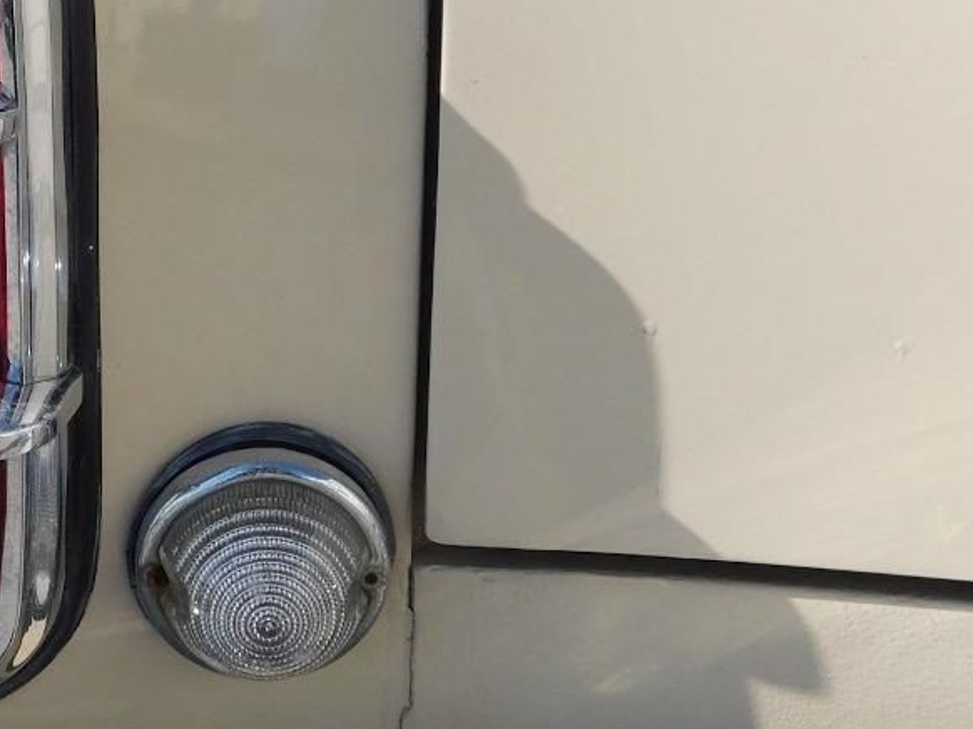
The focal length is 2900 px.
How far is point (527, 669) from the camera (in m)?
0.915
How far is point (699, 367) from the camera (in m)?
0.875
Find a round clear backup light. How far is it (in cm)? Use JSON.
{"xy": [263, 557], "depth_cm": 88.9}
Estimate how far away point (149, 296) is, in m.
0.886
